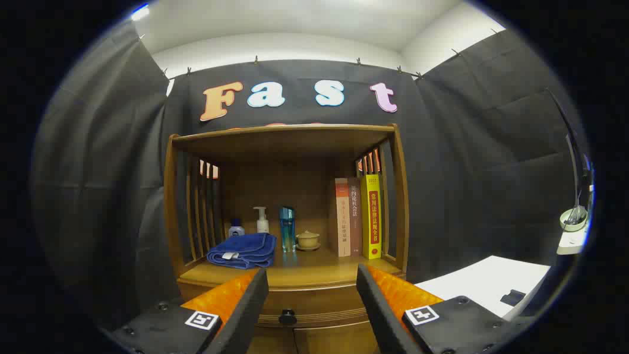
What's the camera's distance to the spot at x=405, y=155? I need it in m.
1.25 meters.
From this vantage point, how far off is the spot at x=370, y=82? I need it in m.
1.40 meters.
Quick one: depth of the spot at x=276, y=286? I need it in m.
0.38 meters.
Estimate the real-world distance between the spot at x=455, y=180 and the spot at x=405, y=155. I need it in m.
0.49 meters.
